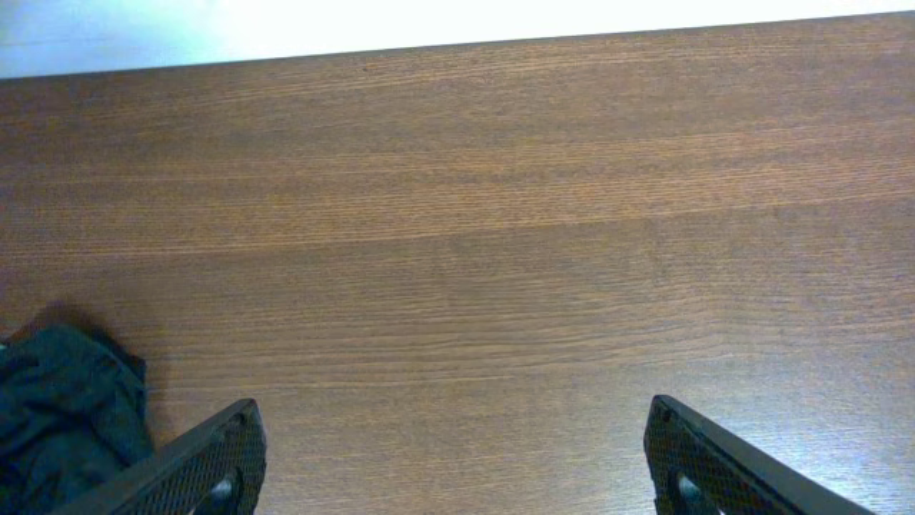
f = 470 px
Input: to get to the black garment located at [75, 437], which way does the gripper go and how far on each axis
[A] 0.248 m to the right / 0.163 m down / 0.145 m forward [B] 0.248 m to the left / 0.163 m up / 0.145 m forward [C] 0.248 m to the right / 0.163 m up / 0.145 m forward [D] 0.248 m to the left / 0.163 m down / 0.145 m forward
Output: D
